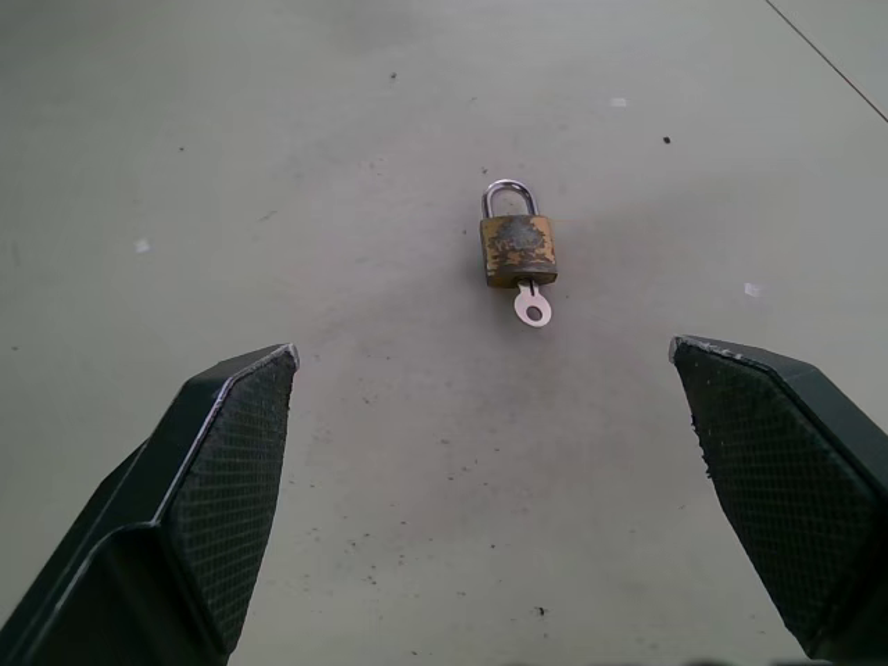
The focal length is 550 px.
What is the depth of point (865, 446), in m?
0.06
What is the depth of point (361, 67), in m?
0.24
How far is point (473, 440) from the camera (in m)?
0.17
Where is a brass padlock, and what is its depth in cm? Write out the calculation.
Position in the image: (516, 242)
Opposite edges: (485, 258), (552, 248)
Span in the image = √((552 − 485)² + (258 − 248)²) = 68 px
Physical span ≈ 2.4 cm
Distance from the camera = focal length × physical span ÷ span in the image = 550 × 2.4 ÷ 68 = 19.4 cm
